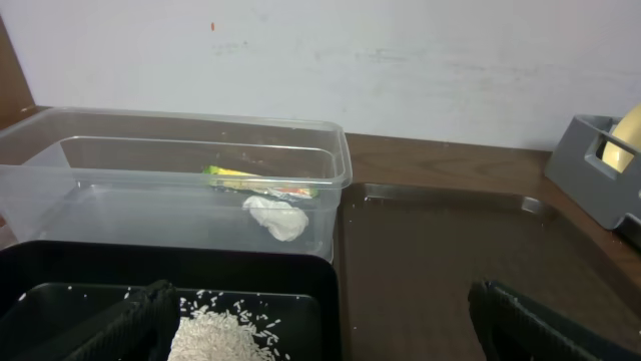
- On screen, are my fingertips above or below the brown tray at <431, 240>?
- below
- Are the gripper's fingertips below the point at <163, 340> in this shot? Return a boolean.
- false
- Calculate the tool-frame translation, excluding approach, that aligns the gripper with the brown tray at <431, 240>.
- 123 millimeters to the right, 150 millimeters down
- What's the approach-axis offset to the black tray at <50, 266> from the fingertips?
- roughly 144 millimeters
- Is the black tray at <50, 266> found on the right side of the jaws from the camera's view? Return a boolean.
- false
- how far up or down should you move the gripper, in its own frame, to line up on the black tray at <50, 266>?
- 114 millimeters down
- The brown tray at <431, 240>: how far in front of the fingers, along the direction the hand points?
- roughly 232 millimeters
